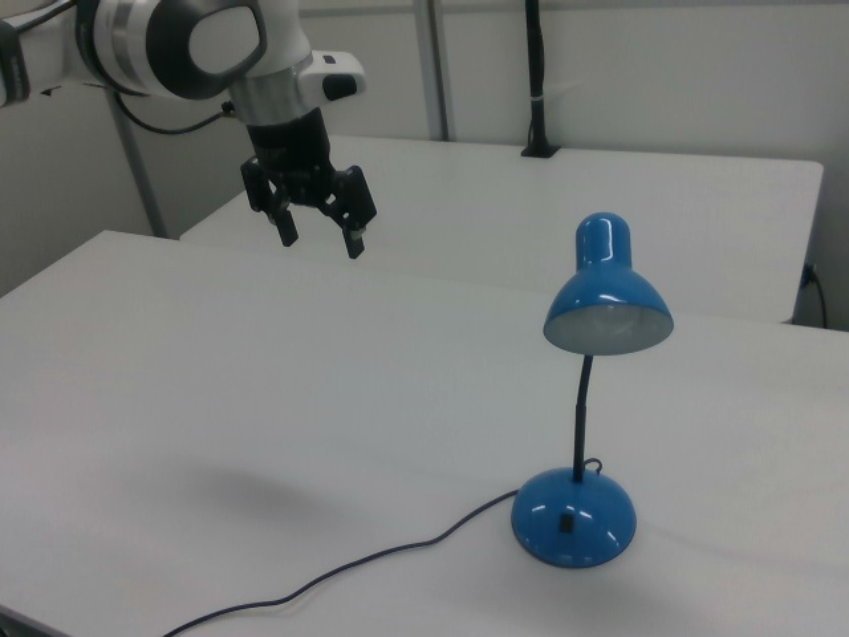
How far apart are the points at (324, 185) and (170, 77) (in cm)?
20.7
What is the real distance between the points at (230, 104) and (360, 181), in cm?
14.5
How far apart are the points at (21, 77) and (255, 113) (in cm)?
19.7
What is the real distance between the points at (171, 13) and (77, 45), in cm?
11.4
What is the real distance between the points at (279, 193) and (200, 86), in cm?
19.7
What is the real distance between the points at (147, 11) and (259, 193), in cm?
27.1
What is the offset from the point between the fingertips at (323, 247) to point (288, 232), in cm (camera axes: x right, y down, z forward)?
-4.0, -1.7, 1.1
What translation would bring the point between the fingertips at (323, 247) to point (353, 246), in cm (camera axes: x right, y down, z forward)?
3.7, 0.2, -3.7
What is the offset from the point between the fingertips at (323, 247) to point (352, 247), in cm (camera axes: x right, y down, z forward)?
3.6, 0.3, -3.8
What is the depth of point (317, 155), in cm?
80.3
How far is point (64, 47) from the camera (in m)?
0.686
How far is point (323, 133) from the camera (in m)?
0.805
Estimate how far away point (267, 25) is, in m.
0.708
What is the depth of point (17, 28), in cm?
65.1
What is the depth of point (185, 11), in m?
0.635
